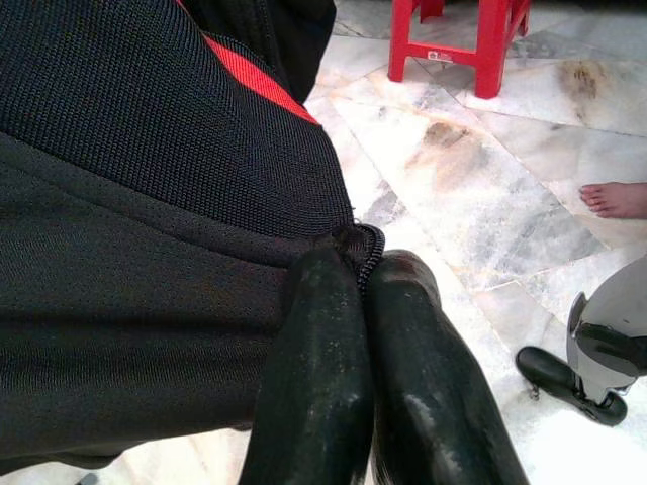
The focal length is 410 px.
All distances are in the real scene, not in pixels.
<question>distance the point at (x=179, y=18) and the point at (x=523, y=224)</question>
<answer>My estimate is 903 mm.</answer>
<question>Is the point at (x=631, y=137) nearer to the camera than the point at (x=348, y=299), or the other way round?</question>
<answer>Looks like the point at (x=348, y=299).</answer>
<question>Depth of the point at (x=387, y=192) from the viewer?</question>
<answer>Around 962 mm.</answer>
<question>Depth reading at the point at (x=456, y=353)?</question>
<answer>Maybe 61 mm.</answer>
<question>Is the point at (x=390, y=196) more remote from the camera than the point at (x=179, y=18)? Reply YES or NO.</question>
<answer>YES.</answer>
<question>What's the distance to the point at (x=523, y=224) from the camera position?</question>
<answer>Estimated at 876 mm.</answer>
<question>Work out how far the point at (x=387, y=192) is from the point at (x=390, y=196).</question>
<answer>Just about 13 mm.</answer>
